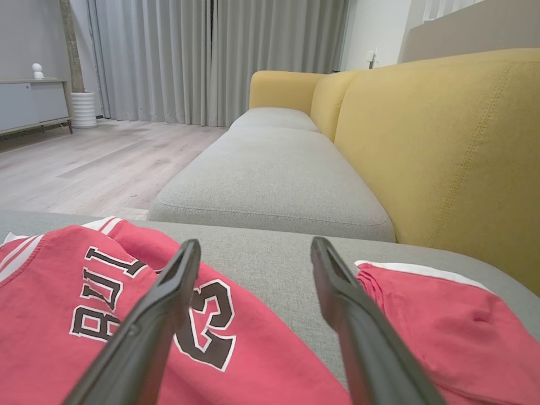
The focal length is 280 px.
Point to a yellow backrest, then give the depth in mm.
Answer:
(482,157), 493 mm

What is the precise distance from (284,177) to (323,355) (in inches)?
20.87

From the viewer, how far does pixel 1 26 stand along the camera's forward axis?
85.52 inches

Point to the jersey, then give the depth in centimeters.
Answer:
(32, 304), 22.0 centimeters

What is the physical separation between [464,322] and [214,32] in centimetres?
376.4

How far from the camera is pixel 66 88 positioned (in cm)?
253.0

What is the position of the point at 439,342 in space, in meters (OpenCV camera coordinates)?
(0.129, 0.107, 0.209)

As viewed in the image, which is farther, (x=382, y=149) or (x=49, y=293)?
(x=382, y=149)

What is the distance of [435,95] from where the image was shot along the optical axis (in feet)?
2.018

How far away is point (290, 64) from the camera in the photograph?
338.7 cm

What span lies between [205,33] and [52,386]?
3.789 meters

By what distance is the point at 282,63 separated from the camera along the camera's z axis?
338.9 centimetres

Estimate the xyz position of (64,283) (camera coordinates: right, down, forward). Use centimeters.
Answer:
(-18.6, 7.3, 23.3)

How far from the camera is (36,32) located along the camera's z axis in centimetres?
253.3

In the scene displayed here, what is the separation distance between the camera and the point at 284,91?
267.3 centimetres

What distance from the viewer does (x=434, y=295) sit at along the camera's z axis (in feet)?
0.876

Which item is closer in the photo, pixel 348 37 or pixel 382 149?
pixel 382 149

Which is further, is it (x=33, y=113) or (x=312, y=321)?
(x=33, y=113)

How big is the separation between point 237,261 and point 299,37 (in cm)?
354.1
